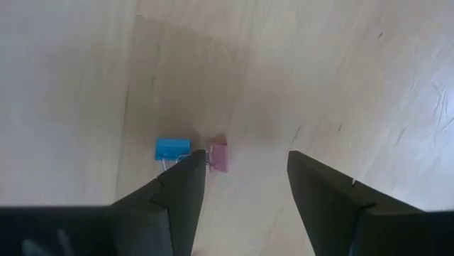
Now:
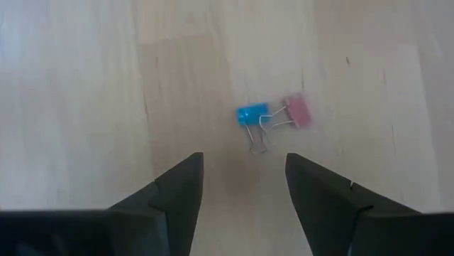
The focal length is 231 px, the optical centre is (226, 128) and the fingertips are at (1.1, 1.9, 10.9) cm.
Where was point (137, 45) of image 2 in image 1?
[136, 16]
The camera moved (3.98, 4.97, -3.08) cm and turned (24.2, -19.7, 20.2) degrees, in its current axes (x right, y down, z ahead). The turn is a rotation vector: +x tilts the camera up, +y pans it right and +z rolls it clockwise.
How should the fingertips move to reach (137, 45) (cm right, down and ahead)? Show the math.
Same point in image 1: (136, 16)
Lens distortion: small
Corrected for the turn = (136, 16) rotated by (-24.2, 19.7, -20.2) degrees = (211, 143)
Shift in y = 143 - 45 = 98 px
Pixels from centre = 143 - 128 = 15 px
Depth = (focal length × move down - pixels from centre × move ahead) / shift = (231 × 4.97 - 15 × (-3.08)) / 98 = (1148.07 - (-46.2)) / 98 = 1194.27 / 98 = 12.2 cm
Right of the camera = (x - centre x) × depth / focal length = (137 - 226) × 12.2 / 231 = -4.7 cm
Down from the camera = (y - centre y) × depth / focal length = (45 - 128) × 12.2 / 231 = -4.4 cm
Offset = (right, down, depth) - fingertips = (-4.7, -4.4, 12.2) - (1.1, 1.9, 10.9) = (-5.8, -6.3, 1.3) cm
Between the fingers? no
